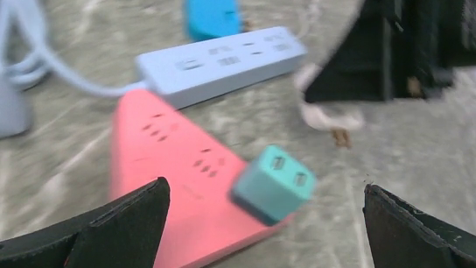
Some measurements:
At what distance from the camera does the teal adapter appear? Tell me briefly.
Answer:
Roughly 21.5 centimetres from the viewpoint.
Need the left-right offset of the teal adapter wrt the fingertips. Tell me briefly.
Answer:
Close to 0.2 centimetres right.
